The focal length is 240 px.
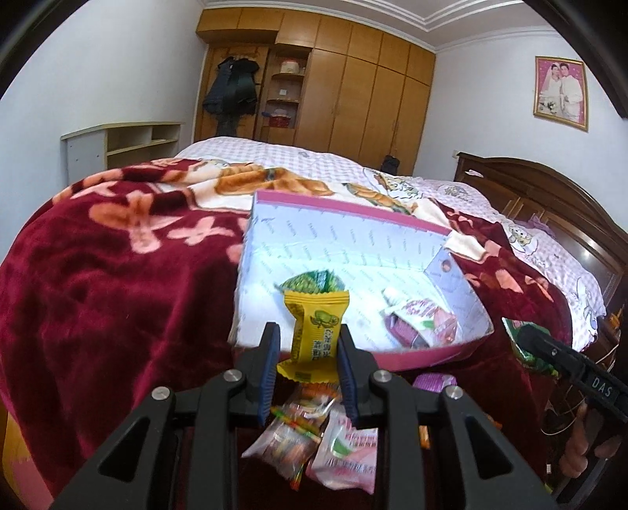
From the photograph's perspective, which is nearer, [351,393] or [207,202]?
[351,393]

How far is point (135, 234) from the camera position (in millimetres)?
287

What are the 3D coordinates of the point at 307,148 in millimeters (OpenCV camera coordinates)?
(50, -1429, 2631)

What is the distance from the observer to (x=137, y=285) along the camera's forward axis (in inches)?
8.12

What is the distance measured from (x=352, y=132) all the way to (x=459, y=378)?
294.9cm

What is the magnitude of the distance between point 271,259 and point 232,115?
3.224 meters

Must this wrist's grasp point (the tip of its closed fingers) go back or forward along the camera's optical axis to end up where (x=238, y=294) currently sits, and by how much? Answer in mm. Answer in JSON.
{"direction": "forward", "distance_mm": 61}

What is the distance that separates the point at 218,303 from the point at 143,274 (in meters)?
0.098

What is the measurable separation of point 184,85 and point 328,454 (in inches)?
129.62

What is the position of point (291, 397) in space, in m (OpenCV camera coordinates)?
(-0.010, 0.107, 0.179)

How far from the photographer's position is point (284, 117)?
8.603ft

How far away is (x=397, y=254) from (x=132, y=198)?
1.342ft

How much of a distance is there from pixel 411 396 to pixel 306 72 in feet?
10.193

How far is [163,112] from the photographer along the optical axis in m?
1.785

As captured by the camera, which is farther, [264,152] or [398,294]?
[264,152]

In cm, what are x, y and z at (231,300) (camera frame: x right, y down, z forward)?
(-7.4, 3.4, 23.8)

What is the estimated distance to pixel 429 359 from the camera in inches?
7.86

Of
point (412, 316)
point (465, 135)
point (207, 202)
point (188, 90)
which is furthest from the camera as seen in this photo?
point (188, 90)

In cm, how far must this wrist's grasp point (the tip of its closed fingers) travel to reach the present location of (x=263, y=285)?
14.5

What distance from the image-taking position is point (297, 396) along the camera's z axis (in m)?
0.178

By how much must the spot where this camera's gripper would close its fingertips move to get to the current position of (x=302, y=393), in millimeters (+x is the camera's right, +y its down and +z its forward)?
(0, 70, 50)

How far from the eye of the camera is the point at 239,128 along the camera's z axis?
280.6 centimetres

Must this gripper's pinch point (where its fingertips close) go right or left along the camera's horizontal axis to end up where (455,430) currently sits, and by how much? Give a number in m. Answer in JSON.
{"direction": "right", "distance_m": 0.043}

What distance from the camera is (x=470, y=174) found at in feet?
5.528

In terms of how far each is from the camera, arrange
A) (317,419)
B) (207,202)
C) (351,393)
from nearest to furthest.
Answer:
(351,393), (317,419), (207,202)

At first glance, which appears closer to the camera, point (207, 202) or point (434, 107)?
point (207, 202)

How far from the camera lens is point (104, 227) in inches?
9.37
